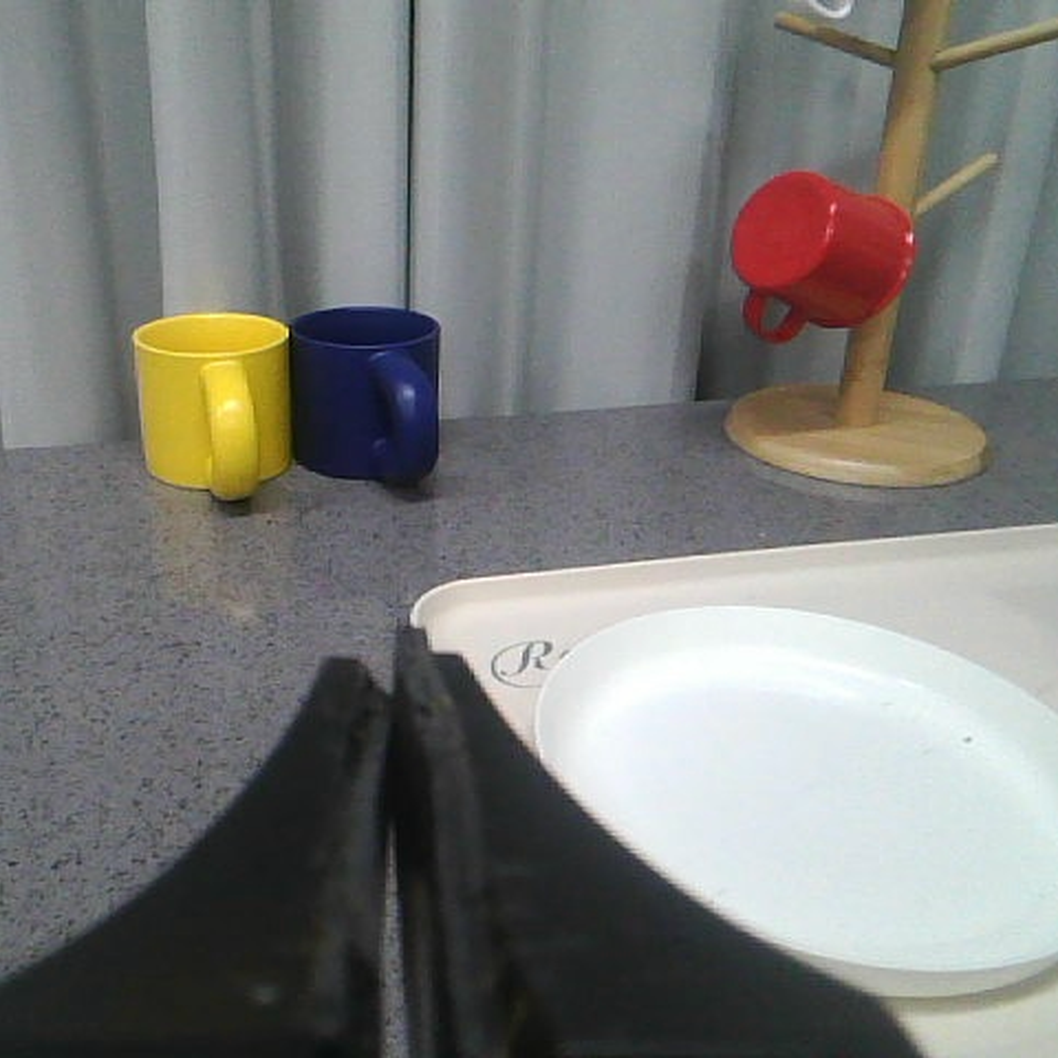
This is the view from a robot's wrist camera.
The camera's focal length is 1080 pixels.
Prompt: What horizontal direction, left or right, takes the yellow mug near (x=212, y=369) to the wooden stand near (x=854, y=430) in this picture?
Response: right

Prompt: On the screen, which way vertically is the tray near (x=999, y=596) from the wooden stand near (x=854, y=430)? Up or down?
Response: down

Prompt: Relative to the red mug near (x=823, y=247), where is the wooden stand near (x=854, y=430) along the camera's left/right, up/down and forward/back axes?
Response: right by 62mm, down by 88mm, forward by 109mm

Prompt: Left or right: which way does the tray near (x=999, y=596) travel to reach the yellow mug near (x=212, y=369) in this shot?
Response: left

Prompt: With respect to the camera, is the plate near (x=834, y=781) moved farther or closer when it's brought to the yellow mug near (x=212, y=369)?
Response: farther

